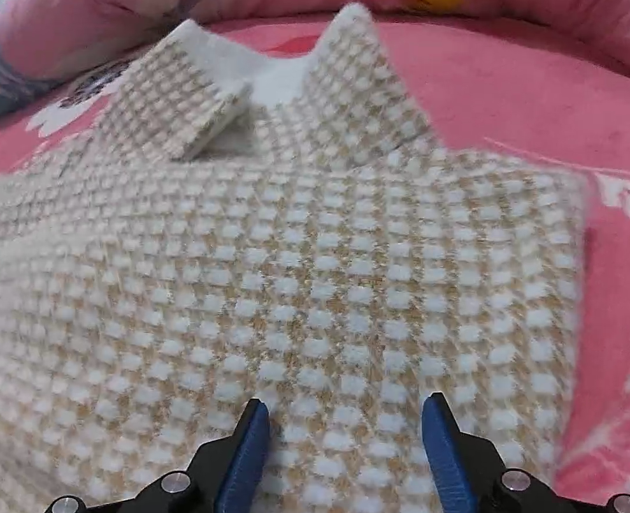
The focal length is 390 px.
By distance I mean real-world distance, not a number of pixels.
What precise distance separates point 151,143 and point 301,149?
0.110 meters

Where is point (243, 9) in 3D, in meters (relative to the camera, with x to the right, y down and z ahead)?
(-0.097, -0.323, 0.431)

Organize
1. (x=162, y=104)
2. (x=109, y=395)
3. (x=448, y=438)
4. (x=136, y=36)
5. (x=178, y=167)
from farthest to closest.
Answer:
(x=136, y=36), (x=162, y=104), (x=178, y=167), (x=109, y=395), (x=448, y=438)

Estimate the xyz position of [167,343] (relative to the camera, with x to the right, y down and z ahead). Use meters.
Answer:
(-0.053, 0.030, 0.132)

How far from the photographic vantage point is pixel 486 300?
12.5cm

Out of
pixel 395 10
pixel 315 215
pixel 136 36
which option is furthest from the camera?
pixel 136 36

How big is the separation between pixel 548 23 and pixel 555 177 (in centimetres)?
33.0

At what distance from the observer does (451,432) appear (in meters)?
0.087

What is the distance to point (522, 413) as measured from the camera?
0.099 metres

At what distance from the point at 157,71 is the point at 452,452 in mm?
288

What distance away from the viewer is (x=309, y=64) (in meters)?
0.228

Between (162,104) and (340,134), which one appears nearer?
(340,134)

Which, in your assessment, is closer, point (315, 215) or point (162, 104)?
point (315, 215)

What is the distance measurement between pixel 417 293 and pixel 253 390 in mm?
64

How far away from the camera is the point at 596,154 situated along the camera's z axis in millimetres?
207

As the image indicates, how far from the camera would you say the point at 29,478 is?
102mm

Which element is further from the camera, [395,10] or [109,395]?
[395,10]

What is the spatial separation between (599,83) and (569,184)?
0.772 ft

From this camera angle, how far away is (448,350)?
11.8cm

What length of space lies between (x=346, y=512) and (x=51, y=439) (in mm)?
111

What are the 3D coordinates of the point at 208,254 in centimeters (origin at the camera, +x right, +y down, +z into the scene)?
(-4.2, -0.2, 15.1)

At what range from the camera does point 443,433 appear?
0.286 ft

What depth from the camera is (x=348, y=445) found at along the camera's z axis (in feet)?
0.341
